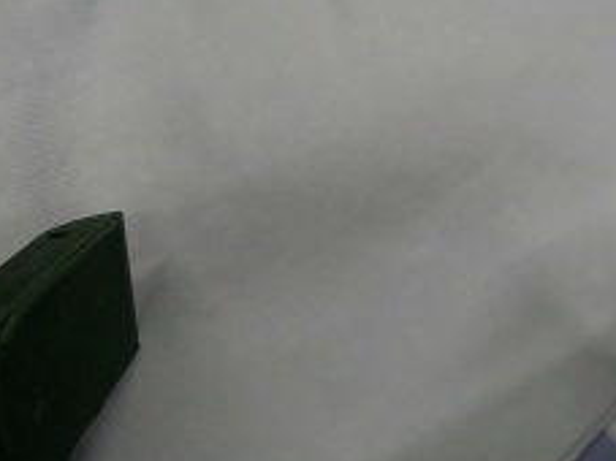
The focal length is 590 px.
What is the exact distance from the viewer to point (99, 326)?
8.1cm

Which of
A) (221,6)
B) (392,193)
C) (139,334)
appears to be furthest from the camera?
(221,6)

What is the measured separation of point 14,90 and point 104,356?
0.056 m

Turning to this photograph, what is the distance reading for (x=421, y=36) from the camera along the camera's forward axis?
134mm

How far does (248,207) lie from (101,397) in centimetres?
3.6

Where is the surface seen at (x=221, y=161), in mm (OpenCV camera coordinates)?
(-15, -12, 102)

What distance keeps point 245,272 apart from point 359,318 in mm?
22

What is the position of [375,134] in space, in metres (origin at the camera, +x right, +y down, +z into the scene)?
(0.014, -0.020, 0.118)

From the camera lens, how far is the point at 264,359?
0.096 m

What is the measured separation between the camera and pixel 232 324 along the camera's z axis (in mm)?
93

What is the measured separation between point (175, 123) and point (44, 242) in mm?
45

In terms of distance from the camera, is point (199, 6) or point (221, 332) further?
point (199, 6)

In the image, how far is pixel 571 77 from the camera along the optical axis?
0.430ft

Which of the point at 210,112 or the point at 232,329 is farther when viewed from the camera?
the point at 210,112

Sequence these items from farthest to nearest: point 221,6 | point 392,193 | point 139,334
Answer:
point 221,6, point 392,193, point 139,334

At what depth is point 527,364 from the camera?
10.4 centimetres

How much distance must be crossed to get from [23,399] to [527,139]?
0.339 feet

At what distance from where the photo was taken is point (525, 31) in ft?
0.449

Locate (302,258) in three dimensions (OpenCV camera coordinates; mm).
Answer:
(-1, 5, 99)

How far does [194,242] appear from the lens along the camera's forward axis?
0.097 m

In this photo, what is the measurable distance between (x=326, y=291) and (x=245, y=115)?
42 mm

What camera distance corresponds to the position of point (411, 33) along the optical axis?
135 millimetres

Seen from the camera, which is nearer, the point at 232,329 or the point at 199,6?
the point at 232,329
